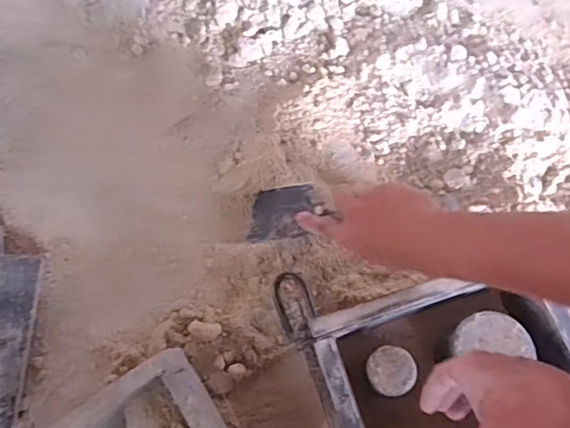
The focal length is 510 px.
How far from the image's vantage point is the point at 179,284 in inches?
24.47

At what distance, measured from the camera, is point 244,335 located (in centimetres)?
58.8

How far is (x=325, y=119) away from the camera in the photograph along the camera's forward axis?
69.4cm

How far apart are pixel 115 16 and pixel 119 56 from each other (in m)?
0.07

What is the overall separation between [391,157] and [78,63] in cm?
46.5

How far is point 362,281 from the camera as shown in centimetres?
60.5

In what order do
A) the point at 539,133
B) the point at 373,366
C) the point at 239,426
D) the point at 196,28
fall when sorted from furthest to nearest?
the point at 196,28 > the point at 539,133 > the point at 239,426 > the point at 373,366

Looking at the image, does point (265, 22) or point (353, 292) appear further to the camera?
point (265, 22)

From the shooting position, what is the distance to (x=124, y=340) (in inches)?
23.61

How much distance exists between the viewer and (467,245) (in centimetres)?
39.0

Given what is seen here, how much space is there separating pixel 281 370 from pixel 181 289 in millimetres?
154

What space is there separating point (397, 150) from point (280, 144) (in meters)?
0.16

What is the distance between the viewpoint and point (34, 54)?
738 mm

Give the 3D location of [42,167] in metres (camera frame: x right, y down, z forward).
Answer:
(-0.327, -0.062, 0.685)

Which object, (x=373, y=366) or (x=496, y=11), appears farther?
(x=496, y=11)

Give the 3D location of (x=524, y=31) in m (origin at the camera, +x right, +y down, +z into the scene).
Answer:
(0.354, -0.269, 0.751)

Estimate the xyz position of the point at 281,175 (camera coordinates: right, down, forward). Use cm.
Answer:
(-0.5, -4.8, 62.9)

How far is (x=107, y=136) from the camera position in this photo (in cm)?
70.0

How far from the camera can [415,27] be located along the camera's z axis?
0.73 metres

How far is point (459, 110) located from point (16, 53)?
0.63 m

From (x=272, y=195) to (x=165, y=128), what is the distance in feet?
0.64

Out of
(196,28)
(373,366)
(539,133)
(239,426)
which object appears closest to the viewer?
(373,366)
